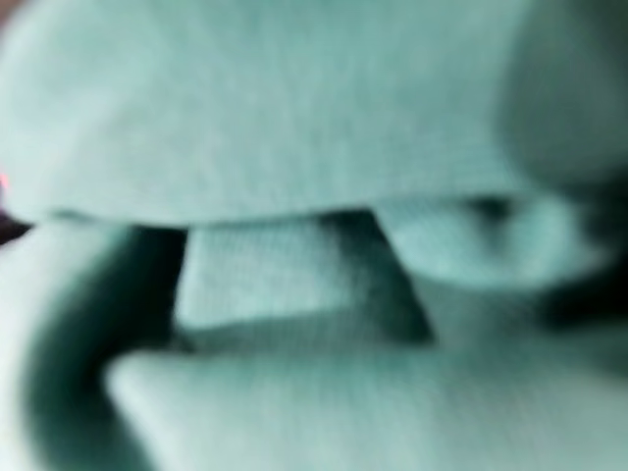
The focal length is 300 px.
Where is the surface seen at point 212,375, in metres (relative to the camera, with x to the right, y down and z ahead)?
(-0.015, 0.021, 0.048)

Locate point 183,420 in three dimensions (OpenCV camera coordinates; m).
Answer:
(-0.019, 0.026, 0.045)

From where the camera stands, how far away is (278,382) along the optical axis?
45 millimetres

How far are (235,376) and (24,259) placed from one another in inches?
1.78

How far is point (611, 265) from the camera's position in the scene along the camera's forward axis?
0.161ft

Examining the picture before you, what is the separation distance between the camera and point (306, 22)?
0.044 meters

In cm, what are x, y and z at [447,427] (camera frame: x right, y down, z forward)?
(1.8, 2.3, 3.8)

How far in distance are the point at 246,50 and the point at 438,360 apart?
56 mm

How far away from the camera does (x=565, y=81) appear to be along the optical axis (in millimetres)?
44

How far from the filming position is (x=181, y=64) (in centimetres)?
4.6

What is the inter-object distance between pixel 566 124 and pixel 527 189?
0.013 m

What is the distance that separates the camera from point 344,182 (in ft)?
0.147

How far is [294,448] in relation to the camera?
40 mm

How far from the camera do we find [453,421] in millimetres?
39

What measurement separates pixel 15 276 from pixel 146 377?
3.1 centimetres

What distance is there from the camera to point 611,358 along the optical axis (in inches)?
1.55

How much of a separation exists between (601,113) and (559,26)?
1.4 centimetres

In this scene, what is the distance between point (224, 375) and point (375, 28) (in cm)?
5.8
